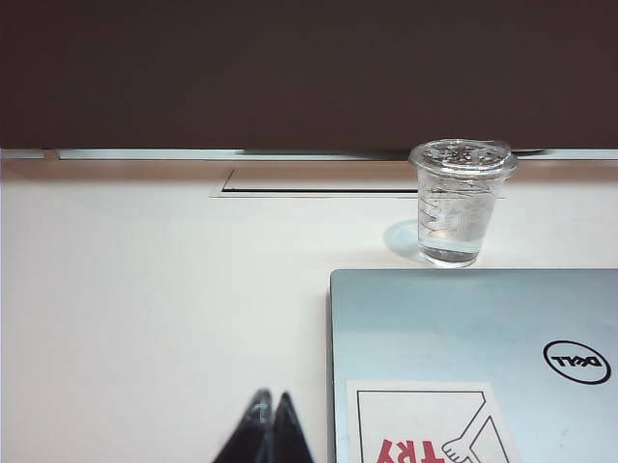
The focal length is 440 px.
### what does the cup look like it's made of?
clear plastic or glass

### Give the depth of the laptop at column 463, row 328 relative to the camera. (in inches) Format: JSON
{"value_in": 12.9}

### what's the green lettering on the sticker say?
it's red, and reads "try"

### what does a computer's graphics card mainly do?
it handles the work of drawing images and video for the screen.

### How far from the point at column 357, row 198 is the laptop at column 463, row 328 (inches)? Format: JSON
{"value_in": 11.5}

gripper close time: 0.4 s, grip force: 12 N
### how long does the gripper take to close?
the gripper takes 0.4 s to close.

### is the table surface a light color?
yes, it's whitish

